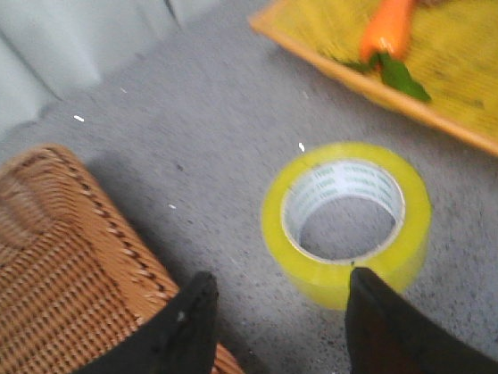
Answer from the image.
### Suppose a robot drags the tape a little to the left. Relative to the image, is that away from the centre or toward the centre? Format: JSON
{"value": "toward the centre"}

### If I widen the canvas only on the side opposite where the tape lies relative to the gripper, do I extend the right or left edge? Format: JSON
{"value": "left"}

